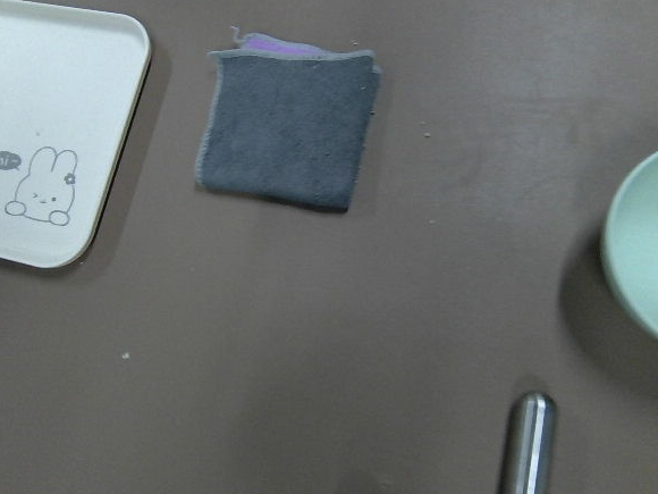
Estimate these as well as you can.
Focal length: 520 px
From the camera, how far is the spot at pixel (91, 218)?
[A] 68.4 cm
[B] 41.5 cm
B
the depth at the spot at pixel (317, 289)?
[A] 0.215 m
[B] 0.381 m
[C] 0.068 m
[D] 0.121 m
B
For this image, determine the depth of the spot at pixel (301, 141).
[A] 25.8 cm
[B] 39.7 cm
B
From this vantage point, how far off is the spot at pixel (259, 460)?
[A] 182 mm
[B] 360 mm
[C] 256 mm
B
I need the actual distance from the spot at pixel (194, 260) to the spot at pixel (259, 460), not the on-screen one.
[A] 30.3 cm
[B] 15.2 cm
B
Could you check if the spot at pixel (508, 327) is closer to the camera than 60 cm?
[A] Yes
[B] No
A
